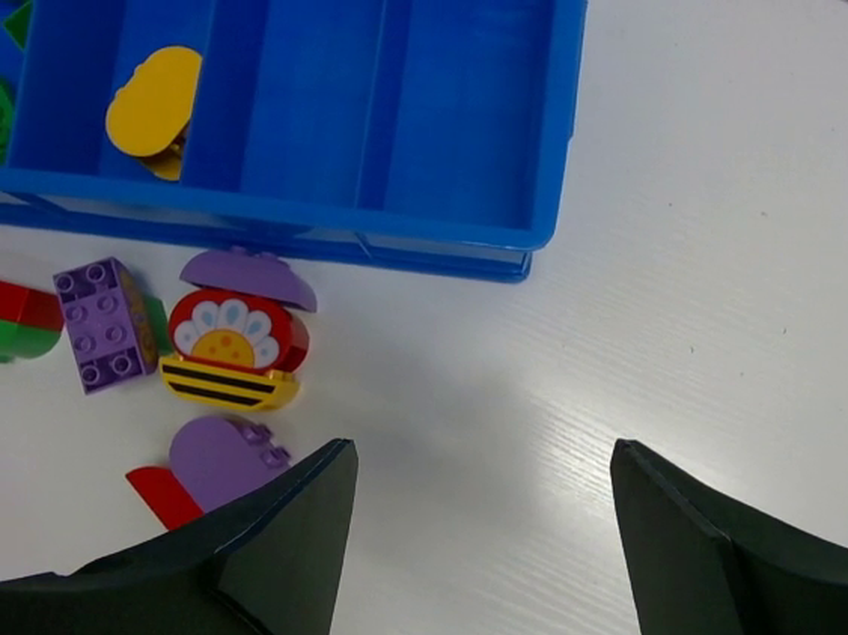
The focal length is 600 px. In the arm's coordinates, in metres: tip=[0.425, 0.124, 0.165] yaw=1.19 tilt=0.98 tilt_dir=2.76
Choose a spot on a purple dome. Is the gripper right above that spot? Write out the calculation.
Purple dome: at (249, 280)
Going straight down, the gripper lands at: (485, 447)
Error right in the picture: about -0.119 m
Error up in the picture: about 0.085 m
Picture right, in the arm's axes = (cos(yaw), sin(yaw)) = (cos(1.19), sin(1.19)) = (0.372, 0.928)
Picture up, in the arm's axes = (-sin(yaw), cos(yaw)) = (-0.928, 0.372)
Move = error right * picture right + error up * picture up = -0.119 * (0.372, 0.928) + 0.085 * (-0.928, 0.372) = (-0.123, -0.079) m
New position = tip + move = (0.425, 0.124) + (-0.123, -0.079) = (0.302, 0.045) m
Length of the move = sqrt((-0.123)^2 + (-0.079)^2) = 0.146 m
Lined up (within 0.02 m)? 0.146 >= 0.02, so no
